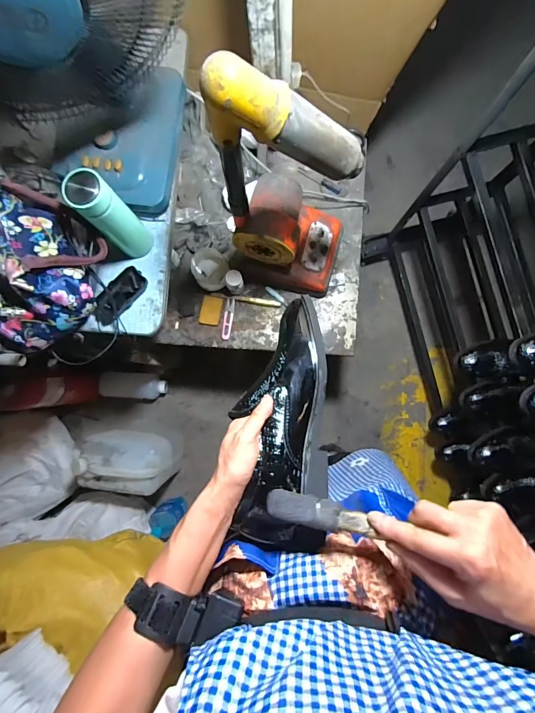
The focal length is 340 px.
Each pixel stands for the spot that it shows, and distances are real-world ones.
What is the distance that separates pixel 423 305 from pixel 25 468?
147.5 cm

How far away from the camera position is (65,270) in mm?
524

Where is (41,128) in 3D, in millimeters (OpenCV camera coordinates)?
(-465, -471, 708)

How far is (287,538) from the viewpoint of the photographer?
360 mm

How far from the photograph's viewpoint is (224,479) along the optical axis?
1.106 ft

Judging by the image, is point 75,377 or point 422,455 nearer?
point 75,377

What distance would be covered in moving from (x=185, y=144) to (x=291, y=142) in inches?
22.21

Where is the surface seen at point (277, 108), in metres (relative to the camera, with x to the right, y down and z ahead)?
(0.012, -0.279, 0.387)

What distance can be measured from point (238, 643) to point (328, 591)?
0.357 feet

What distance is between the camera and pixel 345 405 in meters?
1.219

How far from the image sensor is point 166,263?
2.289ft

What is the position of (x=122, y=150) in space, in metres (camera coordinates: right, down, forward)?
(-0.273, -0.389, 0.648)

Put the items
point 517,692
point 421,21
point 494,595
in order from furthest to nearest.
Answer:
point 421,21 > point 494,595 > point 517,692

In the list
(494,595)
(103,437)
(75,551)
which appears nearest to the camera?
(494,595)

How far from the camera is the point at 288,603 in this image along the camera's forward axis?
0.321m

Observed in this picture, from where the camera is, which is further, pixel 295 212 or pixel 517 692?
pixel 295 212

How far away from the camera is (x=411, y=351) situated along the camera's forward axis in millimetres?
1244

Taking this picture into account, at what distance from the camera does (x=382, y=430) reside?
1216 mm

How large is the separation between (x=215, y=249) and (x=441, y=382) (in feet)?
3.007

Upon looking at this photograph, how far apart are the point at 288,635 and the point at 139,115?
0.806 meters

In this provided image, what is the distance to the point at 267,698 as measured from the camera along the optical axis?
0.194 meters

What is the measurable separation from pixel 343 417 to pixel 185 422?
1.917ft

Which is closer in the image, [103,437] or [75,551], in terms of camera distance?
[75,551]
